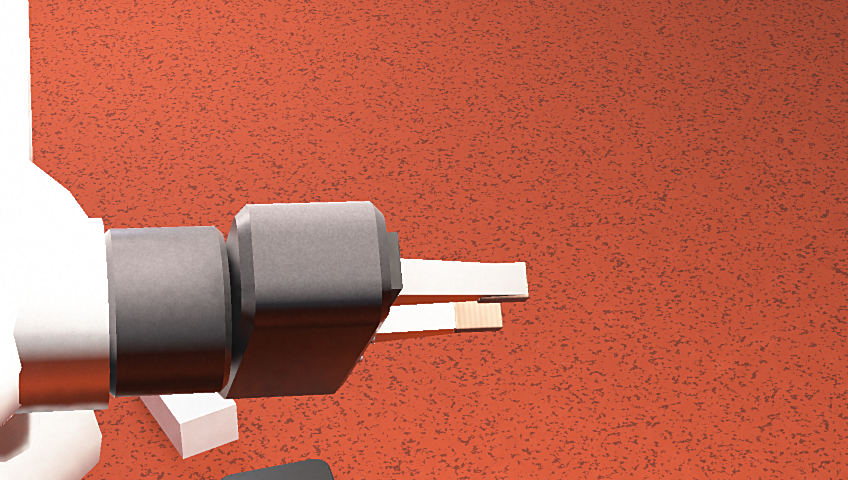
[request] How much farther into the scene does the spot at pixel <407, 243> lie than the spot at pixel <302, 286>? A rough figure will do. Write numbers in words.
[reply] seventy-seven centimetres
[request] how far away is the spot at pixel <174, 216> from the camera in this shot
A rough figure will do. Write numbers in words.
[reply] one hundred fifty-six centimetres
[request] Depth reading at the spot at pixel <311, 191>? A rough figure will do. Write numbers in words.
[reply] one hundred fifty-nine centimetres
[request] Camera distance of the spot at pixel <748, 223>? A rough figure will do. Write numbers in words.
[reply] one hundred fifty-five centimetres
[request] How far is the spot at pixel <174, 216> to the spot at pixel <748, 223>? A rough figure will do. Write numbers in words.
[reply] forty-six centimetres
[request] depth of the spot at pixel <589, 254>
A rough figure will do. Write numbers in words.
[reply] one hundred fifty-two centimetres
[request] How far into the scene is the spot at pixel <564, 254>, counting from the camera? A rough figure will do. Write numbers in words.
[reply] one hundred fifty-two centimetres
